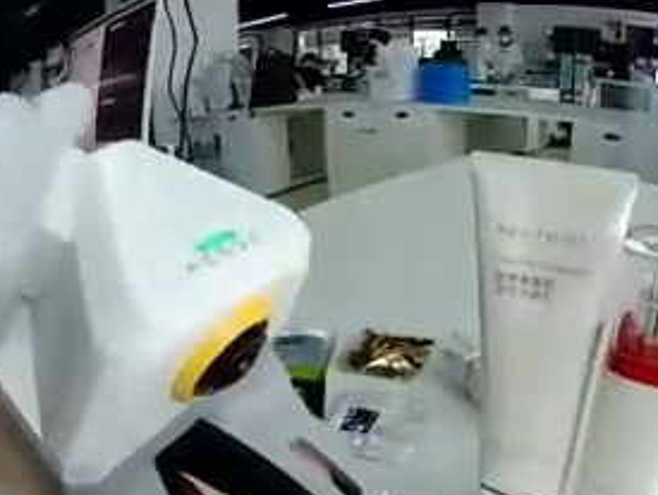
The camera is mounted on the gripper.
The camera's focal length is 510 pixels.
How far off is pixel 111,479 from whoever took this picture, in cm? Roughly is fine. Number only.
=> 11
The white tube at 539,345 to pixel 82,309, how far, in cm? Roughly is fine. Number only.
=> 16
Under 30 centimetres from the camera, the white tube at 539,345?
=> Yes
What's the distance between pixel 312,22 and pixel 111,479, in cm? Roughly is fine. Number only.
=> 601
